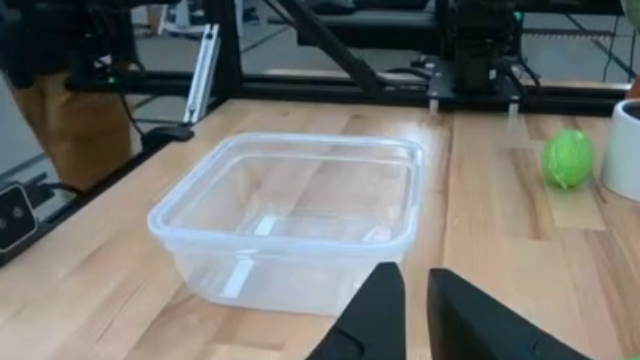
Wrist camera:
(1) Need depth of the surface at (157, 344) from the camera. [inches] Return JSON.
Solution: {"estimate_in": 12.9}
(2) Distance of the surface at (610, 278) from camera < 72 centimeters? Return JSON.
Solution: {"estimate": true}
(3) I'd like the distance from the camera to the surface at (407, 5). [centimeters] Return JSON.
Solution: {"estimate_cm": 106.4}
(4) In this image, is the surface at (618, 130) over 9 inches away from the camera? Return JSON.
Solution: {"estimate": true}
